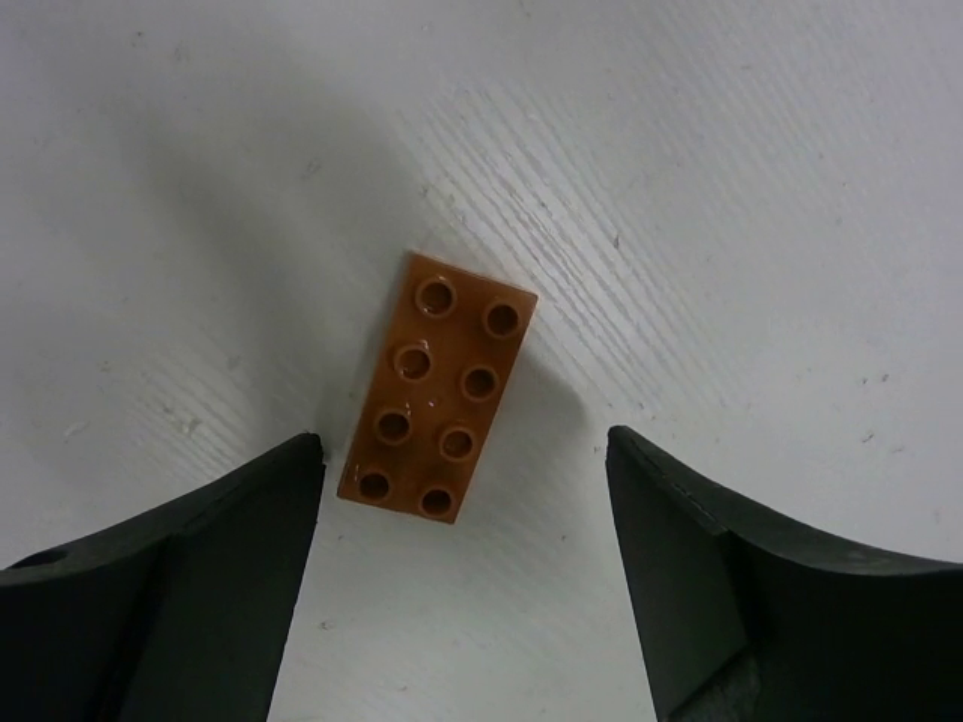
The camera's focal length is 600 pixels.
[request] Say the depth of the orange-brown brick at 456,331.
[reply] 14.3 cm
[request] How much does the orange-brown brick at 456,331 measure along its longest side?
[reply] 6.3 cm
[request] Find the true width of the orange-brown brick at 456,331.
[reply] 3.1 cm
